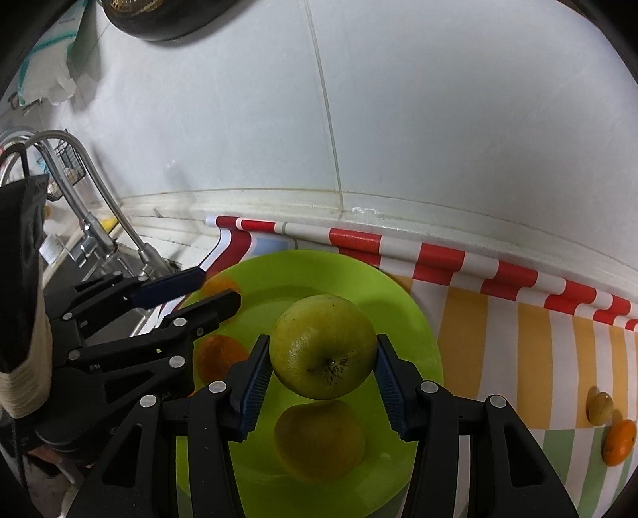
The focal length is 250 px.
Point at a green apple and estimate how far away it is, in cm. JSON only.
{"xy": [323, 347], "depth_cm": 9.4}
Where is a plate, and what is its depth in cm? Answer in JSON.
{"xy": [415, 319], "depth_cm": 15.7}
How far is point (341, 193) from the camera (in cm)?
20.0
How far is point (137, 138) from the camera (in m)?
0.23
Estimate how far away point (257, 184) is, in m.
0.23
